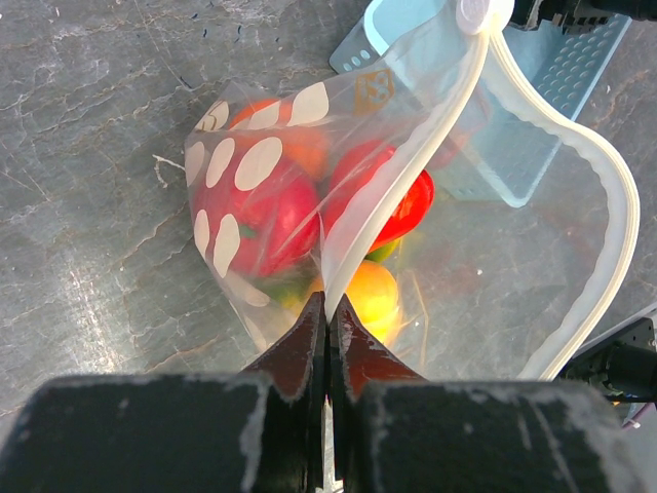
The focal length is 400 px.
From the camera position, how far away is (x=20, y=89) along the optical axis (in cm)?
26.1

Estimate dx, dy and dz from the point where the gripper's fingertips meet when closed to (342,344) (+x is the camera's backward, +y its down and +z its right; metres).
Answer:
(0.055, 0.004, 0.004)

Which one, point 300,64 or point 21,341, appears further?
point 300,64

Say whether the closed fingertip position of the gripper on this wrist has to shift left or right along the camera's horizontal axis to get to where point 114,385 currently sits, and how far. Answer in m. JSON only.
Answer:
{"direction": "left", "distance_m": 0.016}

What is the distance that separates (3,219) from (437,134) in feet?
0.941

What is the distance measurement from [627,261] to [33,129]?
35.4cm

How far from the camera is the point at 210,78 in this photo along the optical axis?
1.022 feet

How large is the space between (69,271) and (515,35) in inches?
19.38

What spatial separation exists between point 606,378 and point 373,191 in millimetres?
573

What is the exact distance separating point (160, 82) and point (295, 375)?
291 mm

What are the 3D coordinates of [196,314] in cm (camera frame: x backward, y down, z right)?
(-31.5, 5.4, -10.9)

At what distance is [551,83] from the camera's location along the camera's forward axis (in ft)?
1.394

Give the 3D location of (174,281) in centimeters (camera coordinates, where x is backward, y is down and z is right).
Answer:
(-30.7, 2.8, -12.3)

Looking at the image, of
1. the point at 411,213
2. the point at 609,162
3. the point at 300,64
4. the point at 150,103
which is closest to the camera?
the point at 609,162

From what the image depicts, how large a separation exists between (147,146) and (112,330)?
0.137 meters

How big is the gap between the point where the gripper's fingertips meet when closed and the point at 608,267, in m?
0.132

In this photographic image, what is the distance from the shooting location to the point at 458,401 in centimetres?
3.2

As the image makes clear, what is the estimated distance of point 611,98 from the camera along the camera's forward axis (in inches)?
20.92

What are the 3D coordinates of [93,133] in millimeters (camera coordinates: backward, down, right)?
(-279, -79, -170)

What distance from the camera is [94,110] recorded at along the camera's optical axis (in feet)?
0.916

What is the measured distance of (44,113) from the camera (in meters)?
0.267

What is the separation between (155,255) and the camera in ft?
0.985

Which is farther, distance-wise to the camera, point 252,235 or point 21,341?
point 21,341

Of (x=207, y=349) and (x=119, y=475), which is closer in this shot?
(x=119, y=475)

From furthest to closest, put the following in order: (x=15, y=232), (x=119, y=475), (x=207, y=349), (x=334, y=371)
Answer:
(x=207, y=349)
(x=15, y=232)
(x=334, y=371)
(x=119, y=475)

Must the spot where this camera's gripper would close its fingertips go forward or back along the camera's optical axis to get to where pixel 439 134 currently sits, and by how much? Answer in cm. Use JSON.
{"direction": "back", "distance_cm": 3.4}

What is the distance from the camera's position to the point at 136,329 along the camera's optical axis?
297 millimetres
